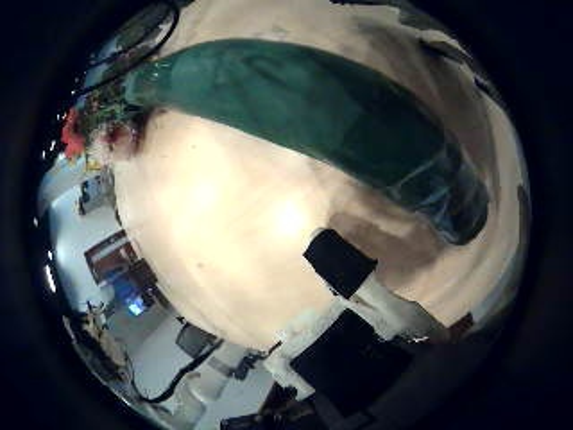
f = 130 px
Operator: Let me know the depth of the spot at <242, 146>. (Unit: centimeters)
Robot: About 6.9 centimeters.
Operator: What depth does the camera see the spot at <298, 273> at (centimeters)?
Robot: About 8.7 centimeters.
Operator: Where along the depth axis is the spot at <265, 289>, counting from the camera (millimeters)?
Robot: About 106 millimeters.
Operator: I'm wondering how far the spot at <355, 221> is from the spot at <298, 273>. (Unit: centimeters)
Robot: About 5.1 centimeters.
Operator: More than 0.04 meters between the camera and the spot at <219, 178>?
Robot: Yes.
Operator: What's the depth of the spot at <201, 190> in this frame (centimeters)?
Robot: About 9.2 centimeters.
